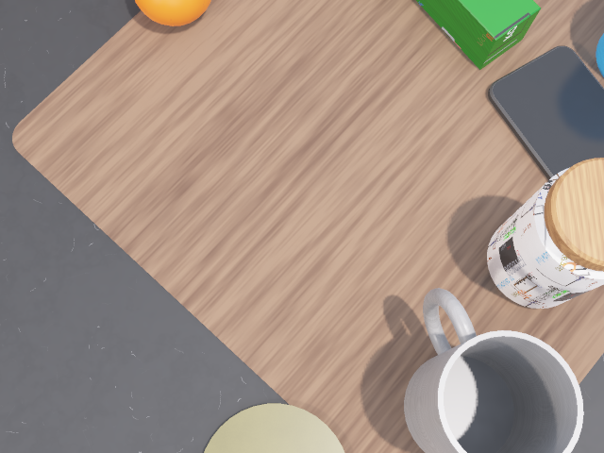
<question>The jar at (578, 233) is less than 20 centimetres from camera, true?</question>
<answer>no</answer>
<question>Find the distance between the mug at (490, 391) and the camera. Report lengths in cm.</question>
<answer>47.9</answer>
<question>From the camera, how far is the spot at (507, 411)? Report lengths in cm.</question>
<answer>47.5</answer>
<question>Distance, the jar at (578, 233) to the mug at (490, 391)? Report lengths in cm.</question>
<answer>14.5</answer>
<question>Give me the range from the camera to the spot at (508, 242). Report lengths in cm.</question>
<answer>45.4</answer>
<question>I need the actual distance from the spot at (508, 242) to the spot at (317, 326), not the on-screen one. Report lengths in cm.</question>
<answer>13.9</answer>
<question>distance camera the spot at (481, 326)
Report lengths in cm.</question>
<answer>49.5</answer>
